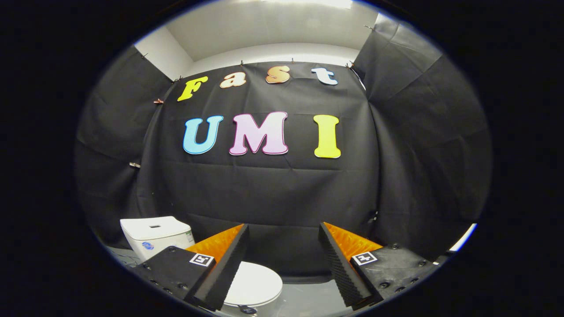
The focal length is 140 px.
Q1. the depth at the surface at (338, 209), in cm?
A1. 73.5 cm

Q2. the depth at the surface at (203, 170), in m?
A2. 0.823 m

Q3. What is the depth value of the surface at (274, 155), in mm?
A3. 828 mm

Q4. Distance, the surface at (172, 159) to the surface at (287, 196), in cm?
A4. 90.5 cm

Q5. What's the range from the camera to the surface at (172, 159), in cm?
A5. 84.7 cm

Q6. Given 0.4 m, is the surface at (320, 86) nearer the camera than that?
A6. no

